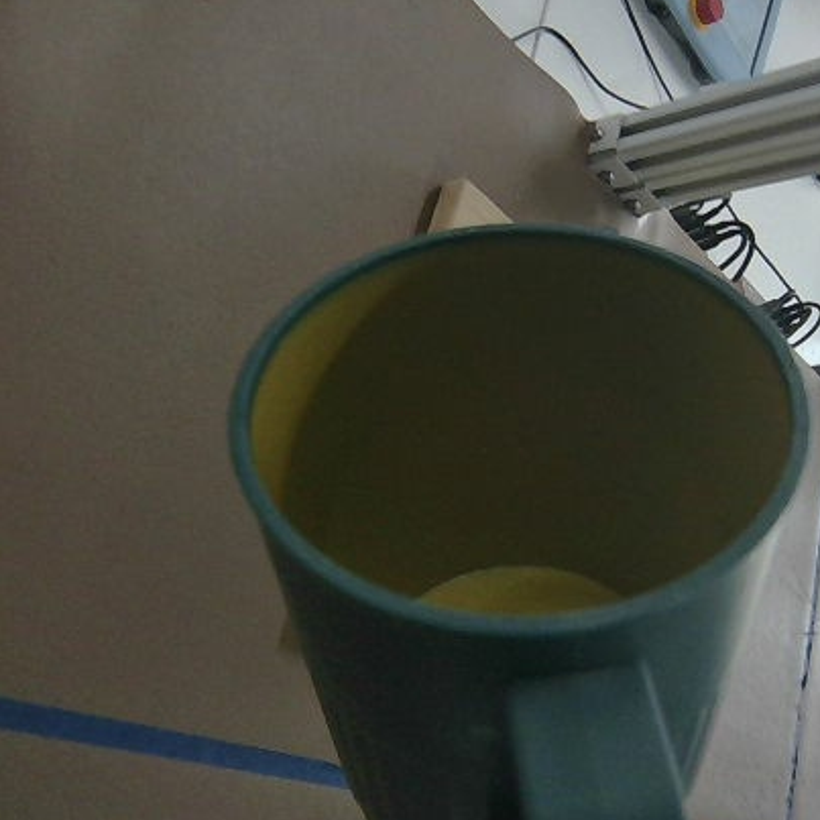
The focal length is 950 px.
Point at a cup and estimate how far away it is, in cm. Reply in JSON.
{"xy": [544, 566], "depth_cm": 19.5}
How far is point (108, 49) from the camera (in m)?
0.363
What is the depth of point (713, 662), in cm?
12.2
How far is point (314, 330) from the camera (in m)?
0.149
